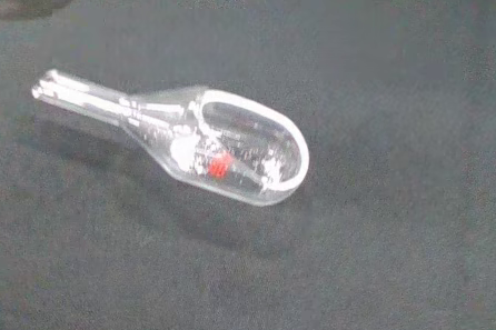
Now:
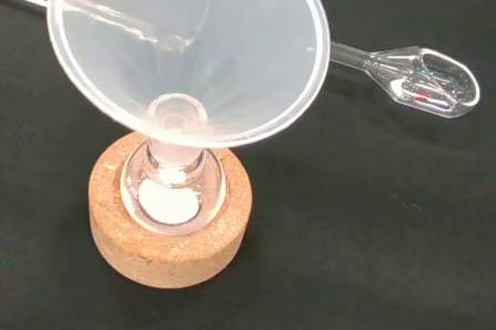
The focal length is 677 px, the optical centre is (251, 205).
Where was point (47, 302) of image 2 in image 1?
out of view
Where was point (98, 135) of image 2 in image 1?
out of view
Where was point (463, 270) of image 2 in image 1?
out of view
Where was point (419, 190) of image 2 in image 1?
out of view
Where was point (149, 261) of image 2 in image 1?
out of view
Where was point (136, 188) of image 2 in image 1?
out of view
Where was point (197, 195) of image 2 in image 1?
out of view
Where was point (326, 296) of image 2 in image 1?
out of view
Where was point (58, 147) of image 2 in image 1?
out of view
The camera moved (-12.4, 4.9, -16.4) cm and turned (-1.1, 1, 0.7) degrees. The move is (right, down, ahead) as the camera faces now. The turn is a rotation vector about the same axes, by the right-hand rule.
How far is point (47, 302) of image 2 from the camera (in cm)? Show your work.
Same point in image 1: out of view, so can't triangulate
Depth by eye ≈ 31.8 cm
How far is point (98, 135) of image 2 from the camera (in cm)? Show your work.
Same point in image 1: out of view, so can't triangulate
Depth by eye ≈ 37.1 cm
